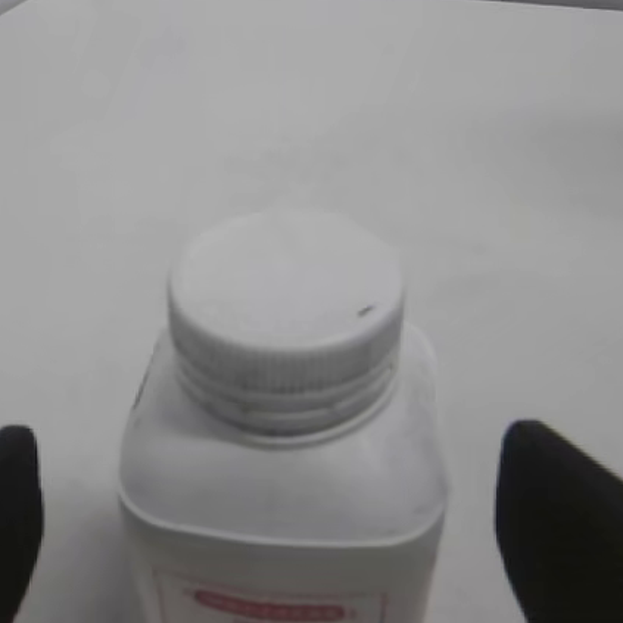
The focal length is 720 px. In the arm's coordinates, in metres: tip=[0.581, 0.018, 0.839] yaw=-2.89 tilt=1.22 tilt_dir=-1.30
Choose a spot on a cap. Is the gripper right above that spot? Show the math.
Cap: pixel (283, 314)
Where the gripper would land: (269, 477)
Offset right in the image ≈ 0.003 m
Offset up in the image ≈ 0.013 m
Image right, in the arm's axes = (cos(yaw), sin(yaw)) = (cos(-2.89), sin(-2.89)) = (-0.969, -0.249)
Image up, in the arm's axes = (-sin(yaw), cos(yaw)) = (0.249, -0.969)
Move = offset right × image right + offset up × image up = 0.003 × (-0.969, -0.249) + 0.013 × (0.249, -0.969) = (0.000, -0.013) m
Target = tip + move = (0.581, 0.018) + (0.000, -0.013) = (0.581, 0.005) m
Distance to move = √(0.000² + (-0.013)²) = 0.013 m
Lined up (within 0.02 m)? 0.013 < 0.02, so yes
